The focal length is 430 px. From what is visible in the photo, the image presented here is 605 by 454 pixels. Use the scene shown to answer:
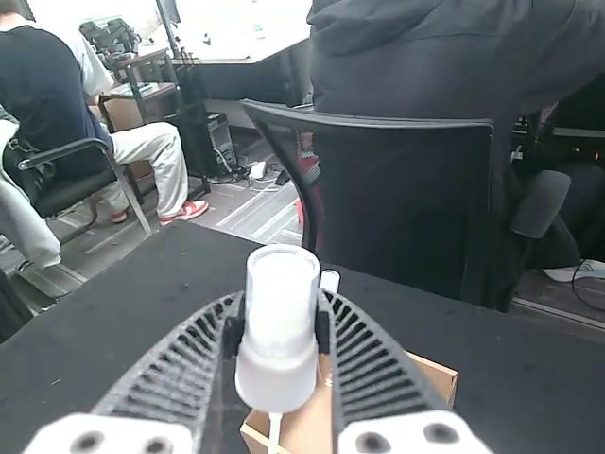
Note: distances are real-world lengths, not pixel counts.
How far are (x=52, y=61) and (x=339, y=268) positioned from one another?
1.41 m

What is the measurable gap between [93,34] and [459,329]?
6.553 ft

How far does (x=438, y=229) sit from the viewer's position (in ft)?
2.49

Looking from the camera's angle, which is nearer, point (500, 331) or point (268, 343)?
point (268, 343)

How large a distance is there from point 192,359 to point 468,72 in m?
0.62

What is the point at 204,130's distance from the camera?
225.1 cm

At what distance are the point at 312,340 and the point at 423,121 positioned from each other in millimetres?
548

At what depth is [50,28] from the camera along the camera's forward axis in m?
1.50

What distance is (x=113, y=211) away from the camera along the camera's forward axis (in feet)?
7.11

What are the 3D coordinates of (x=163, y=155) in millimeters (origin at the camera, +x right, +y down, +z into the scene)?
(-603, -302, 1955)

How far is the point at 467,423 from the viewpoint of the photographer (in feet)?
1.35

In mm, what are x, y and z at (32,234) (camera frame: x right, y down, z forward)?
(-960, 44, 1574)

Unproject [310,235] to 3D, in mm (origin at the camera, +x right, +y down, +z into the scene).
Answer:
(35, 31, 1014)

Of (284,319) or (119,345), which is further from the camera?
(119,345)

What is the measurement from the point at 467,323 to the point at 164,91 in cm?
184.1

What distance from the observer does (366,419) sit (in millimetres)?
84

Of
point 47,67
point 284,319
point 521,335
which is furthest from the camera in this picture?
point 47,67

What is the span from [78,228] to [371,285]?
1976mm

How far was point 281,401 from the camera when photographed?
5.09 inches

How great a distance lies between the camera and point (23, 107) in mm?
1478

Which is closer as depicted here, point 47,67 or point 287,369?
point 287,369

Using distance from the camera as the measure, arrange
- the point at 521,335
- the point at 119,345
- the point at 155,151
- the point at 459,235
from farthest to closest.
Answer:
1. the point at 155,151
2. the point at 459,235
3. the point at 119,345
4. the point at 521,335

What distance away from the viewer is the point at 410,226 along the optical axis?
0.78 metres
